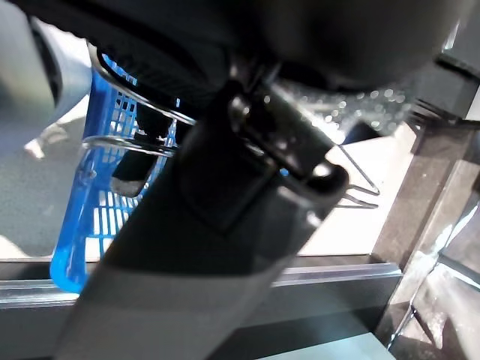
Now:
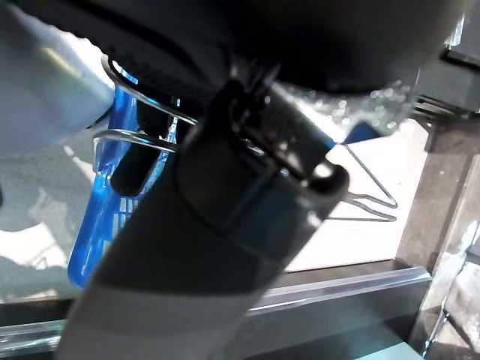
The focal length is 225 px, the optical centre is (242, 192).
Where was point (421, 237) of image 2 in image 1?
[397, 235]
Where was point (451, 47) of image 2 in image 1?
[443, 50]
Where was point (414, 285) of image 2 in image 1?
[384, 279]
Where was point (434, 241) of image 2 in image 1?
[409, 240]
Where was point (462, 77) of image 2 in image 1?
[452, 82]
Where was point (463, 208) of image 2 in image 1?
[439, 210]
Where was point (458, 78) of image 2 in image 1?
[449, 82]
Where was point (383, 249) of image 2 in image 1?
[360, 243]
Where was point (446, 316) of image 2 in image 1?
[413, 313]
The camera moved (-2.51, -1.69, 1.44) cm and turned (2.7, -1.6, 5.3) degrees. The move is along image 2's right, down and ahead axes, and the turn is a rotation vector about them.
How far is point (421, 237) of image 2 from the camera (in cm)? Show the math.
Same point in image 1: (397, 235)
Lens distortion: small
Corrected for the turn = (397, 235) rotated by (-2.7, 1.6, -5.3) degrees = (412, 232)
Shift in x = 412 - 421 = -9 px, too small to triangulate
Estimated depth ≈ 86.9 cm
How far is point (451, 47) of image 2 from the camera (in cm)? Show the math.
Same point in image 1: (443, 50)
Lens distortion: too large to triangulate
Estimated depth ≈ 49.3 cm
